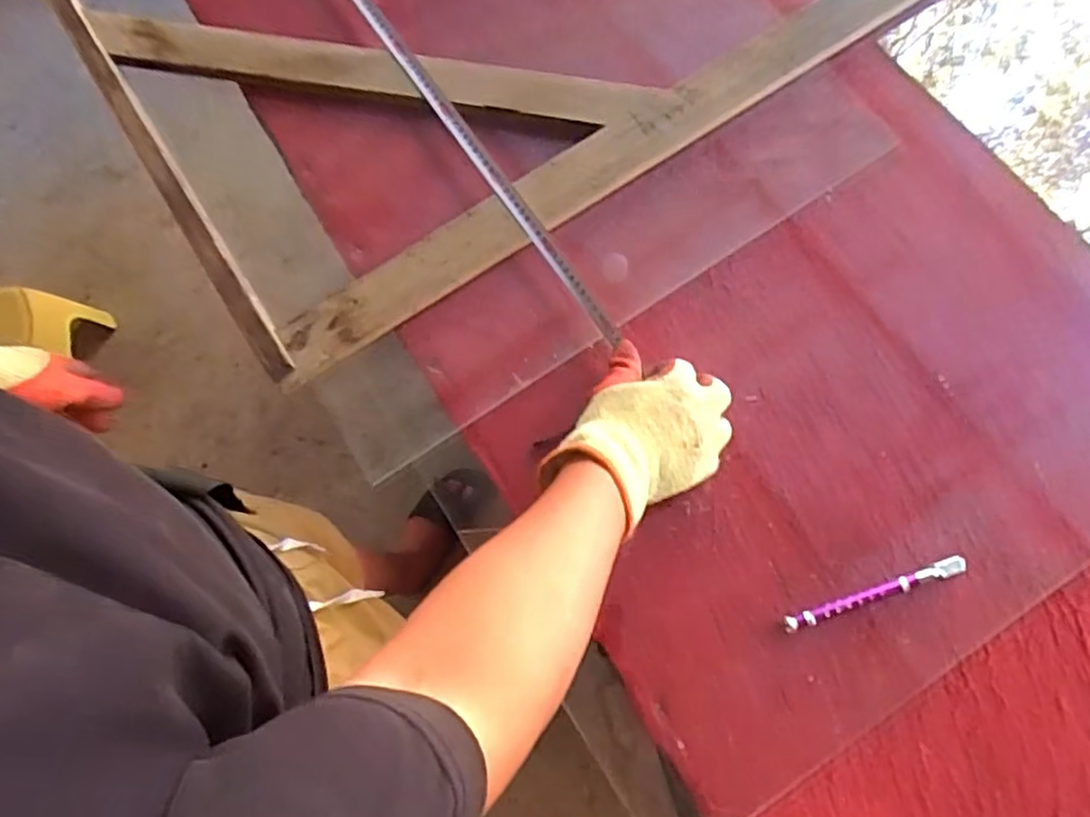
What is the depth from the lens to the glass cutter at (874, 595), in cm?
60.2
